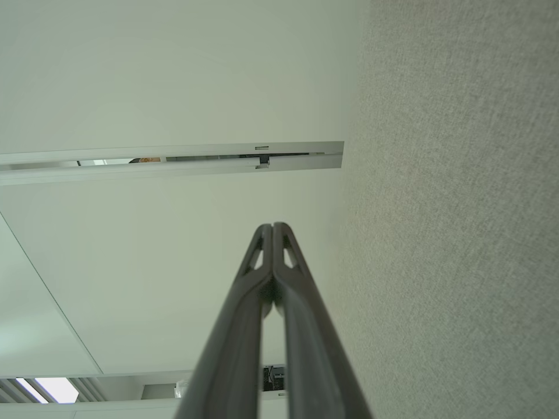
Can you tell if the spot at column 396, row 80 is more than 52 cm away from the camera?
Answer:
no
